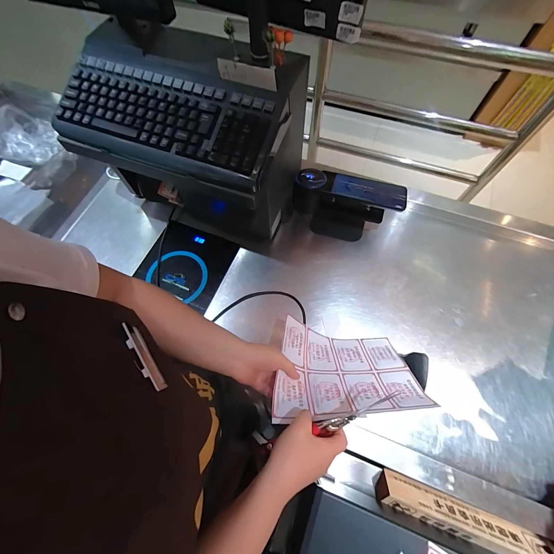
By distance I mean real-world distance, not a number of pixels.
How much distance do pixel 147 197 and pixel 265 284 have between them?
401 mm

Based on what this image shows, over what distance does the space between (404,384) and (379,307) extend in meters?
0.181

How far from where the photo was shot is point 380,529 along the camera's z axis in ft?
1.164

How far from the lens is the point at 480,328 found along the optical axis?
0.554 m

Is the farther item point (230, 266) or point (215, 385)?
point (230, 266)

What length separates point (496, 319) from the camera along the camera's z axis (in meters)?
0.558

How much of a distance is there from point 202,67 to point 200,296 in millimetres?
430

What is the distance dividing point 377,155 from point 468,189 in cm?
47.9

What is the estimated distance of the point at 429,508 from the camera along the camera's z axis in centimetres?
40.9

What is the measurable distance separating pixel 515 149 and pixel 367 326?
115.8 centimetres

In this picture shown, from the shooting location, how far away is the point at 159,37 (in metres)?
0.524

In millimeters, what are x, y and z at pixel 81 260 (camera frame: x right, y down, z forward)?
(-220, -19, 303)

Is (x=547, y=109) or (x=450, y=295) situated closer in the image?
(x=450, y=295)

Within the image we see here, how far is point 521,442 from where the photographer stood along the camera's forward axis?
476mm

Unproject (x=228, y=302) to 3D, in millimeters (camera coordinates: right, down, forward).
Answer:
(-108, 57, 597)

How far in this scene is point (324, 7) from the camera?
14.26 inches

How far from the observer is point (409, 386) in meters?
0.430

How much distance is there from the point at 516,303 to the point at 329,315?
0.397 m

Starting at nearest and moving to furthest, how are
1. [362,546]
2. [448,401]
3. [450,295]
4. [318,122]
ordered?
[362,546], [448,401], [450,295], [318,122]

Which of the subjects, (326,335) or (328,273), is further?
(328,273)

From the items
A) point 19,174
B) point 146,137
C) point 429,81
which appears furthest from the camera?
point 429,81

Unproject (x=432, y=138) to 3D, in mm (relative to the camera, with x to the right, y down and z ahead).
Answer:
(1073, -960, 1860)

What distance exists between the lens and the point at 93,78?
0.472m
